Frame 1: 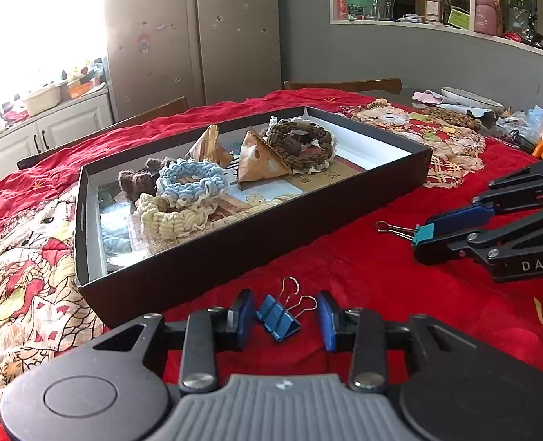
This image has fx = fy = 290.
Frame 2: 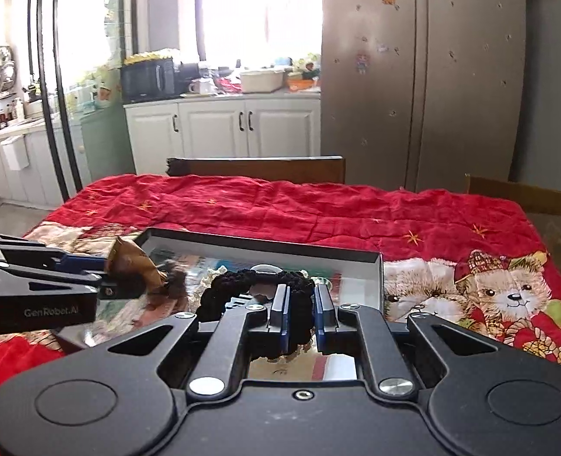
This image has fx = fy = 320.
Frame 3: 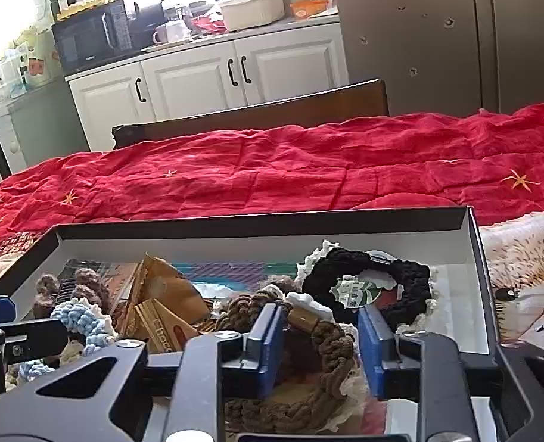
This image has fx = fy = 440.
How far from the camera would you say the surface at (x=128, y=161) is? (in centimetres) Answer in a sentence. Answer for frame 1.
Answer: The surface at (x=128, y=161) has a depth from the camera of 30.9 centimetres.
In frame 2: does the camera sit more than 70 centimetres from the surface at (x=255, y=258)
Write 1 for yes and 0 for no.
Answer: 0
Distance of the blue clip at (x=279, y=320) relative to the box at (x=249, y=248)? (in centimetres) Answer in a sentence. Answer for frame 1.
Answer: The direct distance between the box at (x=249, y=248) and the blue clip at (x=279, y=320) works out to 5.3 centimetres.
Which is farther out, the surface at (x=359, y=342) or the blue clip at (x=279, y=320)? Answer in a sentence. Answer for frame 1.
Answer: Looking at the surface at (x=359, y=342) and the blue clip at (x=279, y=320), the one further back is the blue clip at (x=279, y=320).
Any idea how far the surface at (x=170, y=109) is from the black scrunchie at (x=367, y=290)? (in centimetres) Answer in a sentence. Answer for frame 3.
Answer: The estimated distance from the black scrunchie at (x=367, y=290) to the surface at (x=170, y=109) is 178.5 centimetres.
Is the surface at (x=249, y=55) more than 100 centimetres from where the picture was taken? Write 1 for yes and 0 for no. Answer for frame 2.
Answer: 1
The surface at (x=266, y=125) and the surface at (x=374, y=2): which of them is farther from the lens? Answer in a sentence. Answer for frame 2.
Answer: Of the surface at (x=266, y=125) and the surface at (x=374, y=2), the more distant from the viewpoint is the surface at (x=266, y=125).
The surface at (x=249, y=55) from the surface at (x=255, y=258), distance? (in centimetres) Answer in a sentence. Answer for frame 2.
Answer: The segment joining the surface at (x=249, y=55) and the surface at (x=255, y=258) has a length of 201.6 centimetres.
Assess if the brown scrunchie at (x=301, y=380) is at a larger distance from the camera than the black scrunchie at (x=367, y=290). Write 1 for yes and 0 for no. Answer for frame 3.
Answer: 0
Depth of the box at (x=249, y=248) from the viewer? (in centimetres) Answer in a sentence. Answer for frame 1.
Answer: The box at (x=249, y=248) lies at roughly 18.2 centimetres from the camera.
